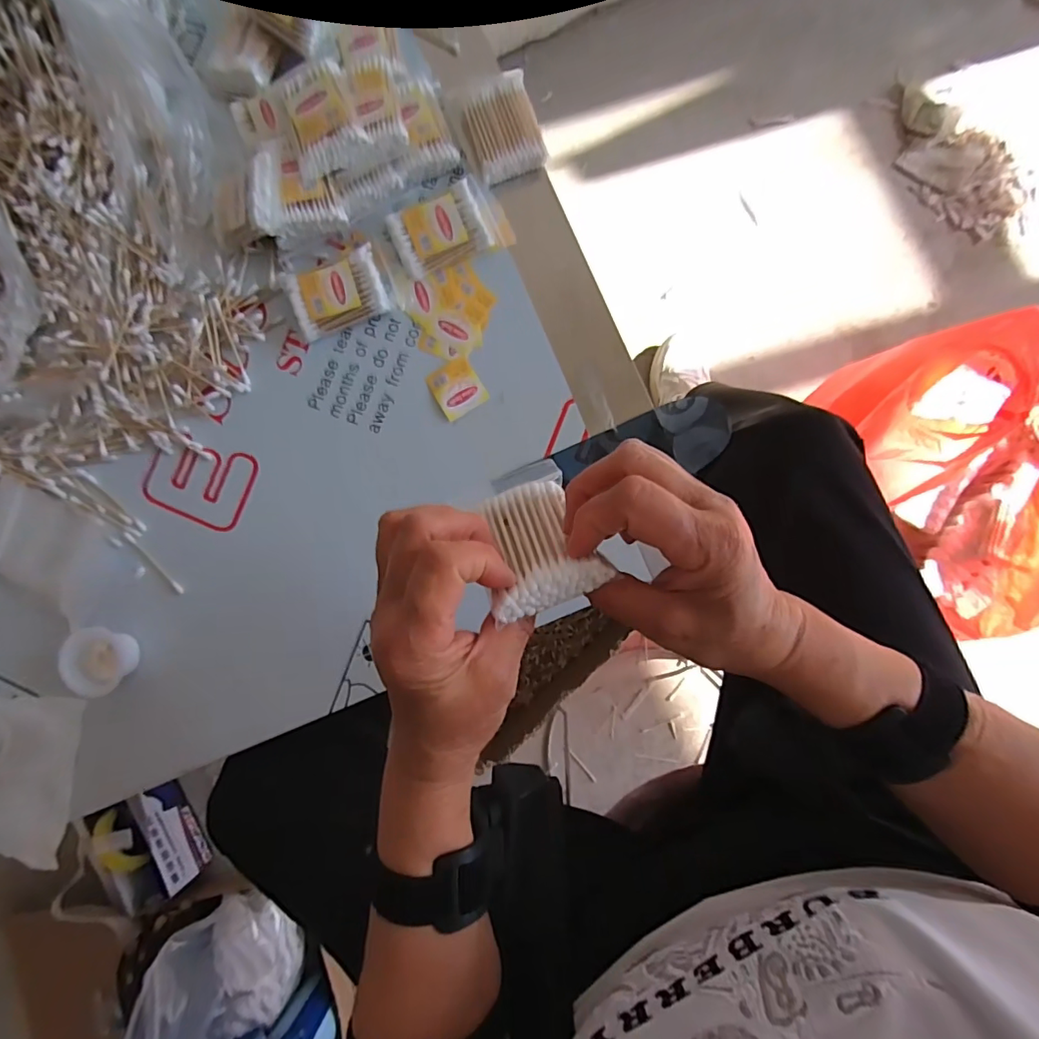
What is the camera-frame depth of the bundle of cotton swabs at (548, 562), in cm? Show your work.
Edge pixels: (495, 621), (615, 568)
Actual size across the view ~ 6.6 cm
Size in pixels = sqrt((615 - 495)**2 + (621 - 568)**2) = 131 px
Focal length ~ 510 px
Distance from the camera = focal length * actual size / size in pixels = 510 * 6.6 / 131 = 25.7 cm
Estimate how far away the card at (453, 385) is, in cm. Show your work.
Edge pixels: (442, 365), (470, 411)
Actual size across the view ~ 4.6 cm
Size in pixels = sqrt((470 - 442)**2 + (411 - 365)**2) = 54 px
Distance from the camera = focal length * actual size / size in pixels = 510 * 4.6 / 54 = 43.4 cm
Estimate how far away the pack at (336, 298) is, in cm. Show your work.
Edge pixels: (291, 310), (381, 275)
Actual size across the view ~ 8.0 cm
Size in pixels = sqrt((381 - 291)**2 + (310 - 275)**2) = 97 px
Distance from the camera = focal length * actual size / size in pixels = 510 * 8.0 / 97 = 42.1 cm
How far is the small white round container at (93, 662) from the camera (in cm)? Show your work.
Edge pixels: (57, 659), (140, 659)
Actual size across the view ~ 6.9 cm
Size in pixels = 140 - 57 = 83 px
Distance from the camera = focal length * actual size / size in pixels = 510 * 6.9 / 83 = 42.4 cm
